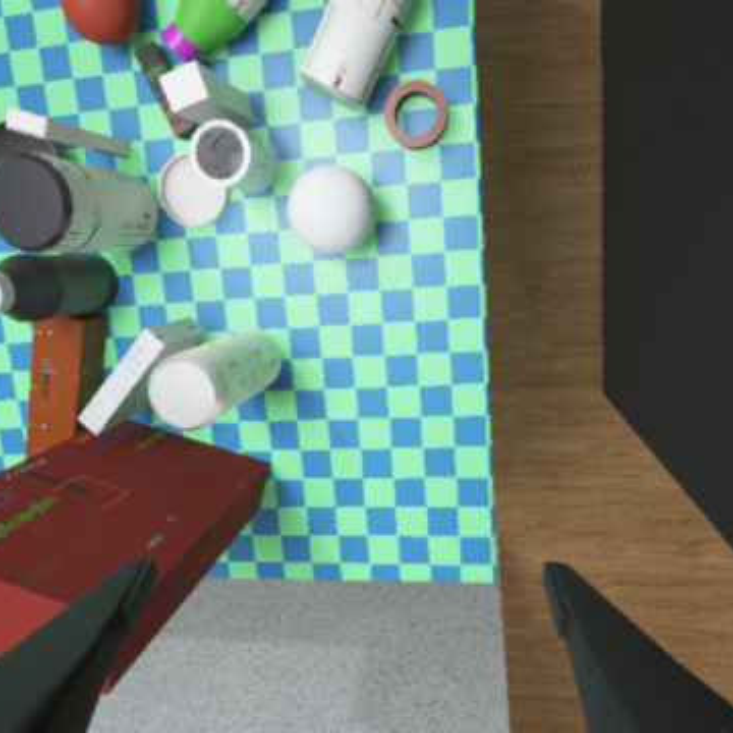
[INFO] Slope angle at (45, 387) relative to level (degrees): 0
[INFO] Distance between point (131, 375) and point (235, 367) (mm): 98
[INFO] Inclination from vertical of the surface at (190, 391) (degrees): 90
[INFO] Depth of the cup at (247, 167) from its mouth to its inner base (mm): 61
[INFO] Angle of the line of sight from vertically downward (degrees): 15
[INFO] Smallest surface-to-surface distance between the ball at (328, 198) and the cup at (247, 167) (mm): 28
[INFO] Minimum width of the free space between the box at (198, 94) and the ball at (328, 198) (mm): 66
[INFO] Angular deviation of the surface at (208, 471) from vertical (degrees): 0
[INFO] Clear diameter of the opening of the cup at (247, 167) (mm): 38
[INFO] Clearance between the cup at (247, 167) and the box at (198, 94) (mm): 6
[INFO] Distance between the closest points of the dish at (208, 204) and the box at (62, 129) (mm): 36
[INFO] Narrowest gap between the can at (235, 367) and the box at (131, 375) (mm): 21
